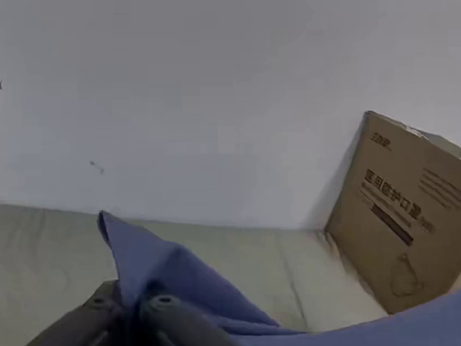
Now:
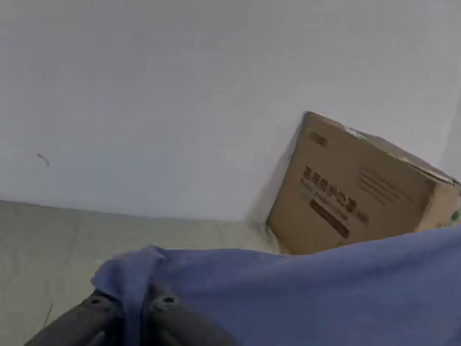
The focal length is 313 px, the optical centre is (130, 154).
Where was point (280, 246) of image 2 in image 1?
[340, 254]
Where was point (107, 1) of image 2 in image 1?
[158, 1]
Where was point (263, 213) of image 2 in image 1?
[322, 219]
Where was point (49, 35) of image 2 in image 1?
[99, 39]
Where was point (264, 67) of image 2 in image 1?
[322, 64]
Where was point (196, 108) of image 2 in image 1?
[254, 110]
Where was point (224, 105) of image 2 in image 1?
[282, 106]
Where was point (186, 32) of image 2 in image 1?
[241, 31]
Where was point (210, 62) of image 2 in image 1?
[267, 61]
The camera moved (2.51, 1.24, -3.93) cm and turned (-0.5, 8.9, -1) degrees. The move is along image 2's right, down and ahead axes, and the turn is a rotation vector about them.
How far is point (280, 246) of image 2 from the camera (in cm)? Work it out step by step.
Same point in image 1: (340, 254)
Lens distortion: too large to triangulate
Estimated depth ≈ 108.2 cm
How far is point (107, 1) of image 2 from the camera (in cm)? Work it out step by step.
Same point in image 1: (158, 1)
Lens distortion: too large to triangulate
Estimated depth ≈ 84.0 cm
